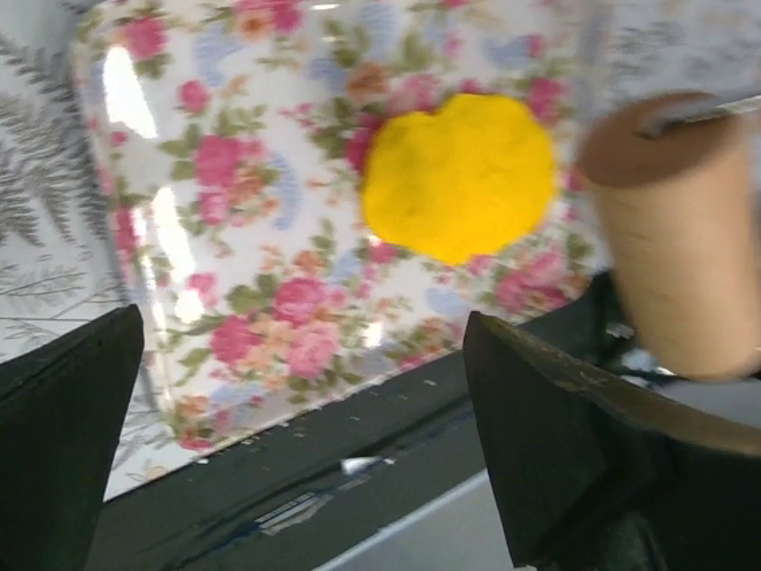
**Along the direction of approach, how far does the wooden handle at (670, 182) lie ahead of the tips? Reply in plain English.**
The fingertips would draw level with the wooden handle at (670, 182) after a forward move of 0.03 meters.

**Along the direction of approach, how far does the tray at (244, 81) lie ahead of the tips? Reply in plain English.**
The fingertips would draw level with the tray at (244, 81) after a forward move of 0.15 meters.

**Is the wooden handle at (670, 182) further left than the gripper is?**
No.

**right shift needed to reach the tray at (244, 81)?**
No.

